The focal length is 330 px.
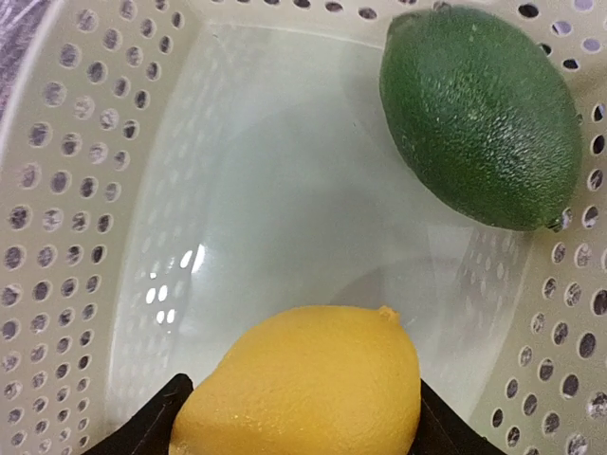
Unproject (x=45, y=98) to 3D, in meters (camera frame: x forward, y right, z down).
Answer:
(0.082, -0.084, -0.044)

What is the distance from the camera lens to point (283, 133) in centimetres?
14.2

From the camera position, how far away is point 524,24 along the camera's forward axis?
0.079 m

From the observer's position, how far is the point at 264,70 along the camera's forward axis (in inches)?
5.65

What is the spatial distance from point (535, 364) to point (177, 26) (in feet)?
0.712

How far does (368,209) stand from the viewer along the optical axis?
13.5cm

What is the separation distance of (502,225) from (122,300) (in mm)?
175

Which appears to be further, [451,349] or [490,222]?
[451,349]

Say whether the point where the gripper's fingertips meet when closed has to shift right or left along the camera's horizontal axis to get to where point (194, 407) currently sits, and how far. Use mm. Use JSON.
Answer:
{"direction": "left", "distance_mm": 24}

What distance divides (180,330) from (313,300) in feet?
0.222

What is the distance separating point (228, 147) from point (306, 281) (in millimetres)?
70

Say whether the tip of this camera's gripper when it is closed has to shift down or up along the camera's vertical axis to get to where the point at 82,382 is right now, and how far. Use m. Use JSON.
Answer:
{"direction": "down", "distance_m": 0.029}

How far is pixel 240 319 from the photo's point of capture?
144mm

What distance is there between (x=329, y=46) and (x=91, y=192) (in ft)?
0.416

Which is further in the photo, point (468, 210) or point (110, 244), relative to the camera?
point (110, 244)

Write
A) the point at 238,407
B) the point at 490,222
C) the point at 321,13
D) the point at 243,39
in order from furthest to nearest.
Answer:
the point at 243,39
the point at 321,13
the point at 490,222
the point at 238,407

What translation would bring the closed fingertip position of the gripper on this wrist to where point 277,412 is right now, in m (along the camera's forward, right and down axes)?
(-0.030, -0.004, -0.012)

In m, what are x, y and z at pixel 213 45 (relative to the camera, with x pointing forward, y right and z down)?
(0.147, -0.042, -0.094)

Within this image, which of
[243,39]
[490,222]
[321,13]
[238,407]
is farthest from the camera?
[243,39]

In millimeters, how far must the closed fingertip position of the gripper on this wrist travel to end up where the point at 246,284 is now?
61

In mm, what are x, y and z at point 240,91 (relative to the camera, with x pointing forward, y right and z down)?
(145, -26, -65)

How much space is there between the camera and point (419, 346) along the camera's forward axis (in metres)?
0.131

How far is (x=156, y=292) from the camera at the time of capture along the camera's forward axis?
0.150m

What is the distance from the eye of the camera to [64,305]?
11.5cm

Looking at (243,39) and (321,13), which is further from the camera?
(243,39)

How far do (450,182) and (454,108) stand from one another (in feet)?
0.079

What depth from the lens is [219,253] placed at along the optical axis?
0.146 m
